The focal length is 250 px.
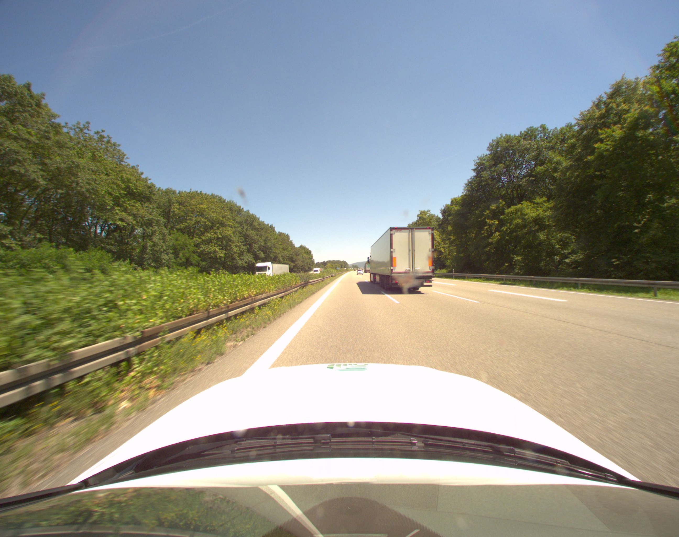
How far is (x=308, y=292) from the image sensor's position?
15453 mm

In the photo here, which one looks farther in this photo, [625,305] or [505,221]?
[505,221]

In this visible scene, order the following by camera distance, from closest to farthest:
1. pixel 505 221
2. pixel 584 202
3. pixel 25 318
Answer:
pixel 25 318
pixel 584 202
pixel 505 221

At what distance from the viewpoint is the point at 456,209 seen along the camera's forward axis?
49942 mm

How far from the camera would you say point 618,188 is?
19945 millimetres

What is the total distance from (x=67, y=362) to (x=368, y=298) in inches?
447

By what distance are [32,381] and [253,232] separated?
70.6m

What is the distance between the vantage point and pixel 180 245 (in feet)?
156

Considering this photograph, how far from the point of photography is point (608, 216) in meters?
20.5

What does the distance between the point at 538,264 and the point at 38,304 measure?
35.4 metres

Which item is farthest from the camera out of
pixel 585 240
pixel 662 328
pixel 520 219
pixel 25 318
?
pixel 520 219

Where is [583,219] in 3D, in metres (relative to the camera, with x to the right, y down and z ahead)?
(20.00, -3.94, 21.21)

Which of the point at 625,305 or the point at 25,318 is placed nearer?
the point at 25,318

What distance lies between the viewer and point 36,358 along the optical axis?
7.73 feet

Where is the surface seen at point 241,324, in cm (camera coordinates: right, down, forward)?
(-260, 142, 640)

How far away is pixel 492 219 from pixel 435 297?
94.9 ft

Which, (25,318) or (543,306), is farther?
(543,306)

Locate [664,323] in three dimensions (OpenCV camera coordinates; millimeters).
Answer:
(8318, 1439, 6608)

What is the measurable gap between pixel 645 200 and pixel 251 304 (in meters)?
27.5

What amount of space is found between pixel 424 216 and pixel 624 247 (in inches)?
1928

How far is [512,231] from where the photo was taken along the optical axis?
30.4 metres

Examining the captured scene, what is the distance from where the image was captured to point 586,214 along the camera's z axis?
20.9 m

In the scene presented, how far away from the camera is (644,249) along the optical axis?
18.3 metres
